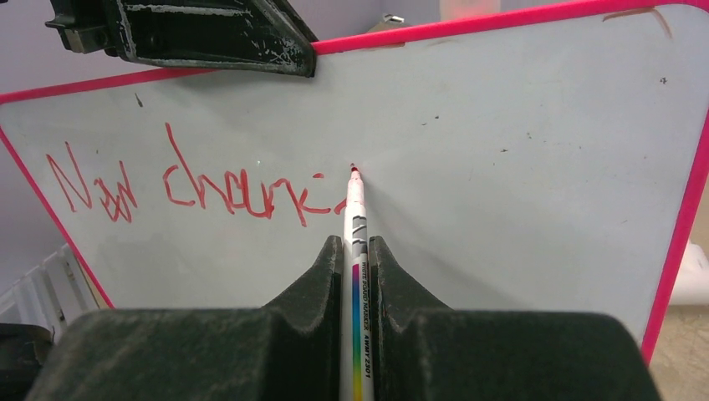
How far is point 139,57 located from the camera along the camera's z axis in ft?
0.536

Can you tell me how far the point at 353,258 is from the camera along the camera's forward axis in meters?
0.133

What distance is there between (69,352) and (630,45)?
177mm

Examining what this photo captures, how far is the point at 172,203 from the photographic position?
243 mm

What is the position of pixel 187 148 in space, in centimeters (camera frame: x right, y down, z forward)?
(-10.4, -3.4, 21.6)

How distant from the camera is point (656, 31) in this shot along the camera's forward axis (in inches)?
5.08

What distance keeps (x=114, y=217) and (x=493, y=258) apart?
0.872 feet

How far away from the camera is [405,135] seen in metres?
0.174

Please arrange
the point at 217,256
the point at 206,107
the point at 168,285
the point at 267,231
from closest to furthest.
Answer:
the point at 206,107, the point at 267,231, the point at 217,256, the point at 168,285

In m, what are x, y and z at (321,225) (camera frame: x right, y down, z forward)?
(-0.024, 0.012, 0.215)

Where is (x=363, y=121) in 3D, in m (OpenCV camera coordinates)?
(0.001, -0.041, 0.177)

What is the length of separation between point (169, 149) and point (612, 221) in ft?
0.797

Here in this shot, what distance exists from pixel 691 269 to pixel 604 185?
0.788 ft

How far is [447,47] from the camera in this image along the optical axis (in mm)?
151

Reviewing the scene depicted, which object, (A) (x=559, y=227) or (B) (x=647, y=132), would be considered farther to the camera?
(A) (x=559, y=227)

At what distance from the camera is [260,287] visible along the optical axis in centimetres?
25.8

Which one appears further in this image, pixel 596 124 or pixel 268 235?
pixel 268 235

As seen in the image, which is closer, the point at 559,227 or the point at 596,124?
the point at 596,124

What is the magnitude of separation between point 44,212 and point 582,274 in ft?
2.214

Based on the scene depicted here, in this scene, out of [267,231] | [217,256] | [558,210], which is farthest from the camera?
[217,256]

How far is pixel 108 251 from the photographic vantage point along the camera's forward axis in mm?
290

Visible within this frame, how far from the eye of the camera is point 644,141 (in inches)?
5.76

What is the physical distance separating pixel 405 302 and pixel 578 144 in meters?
0.121
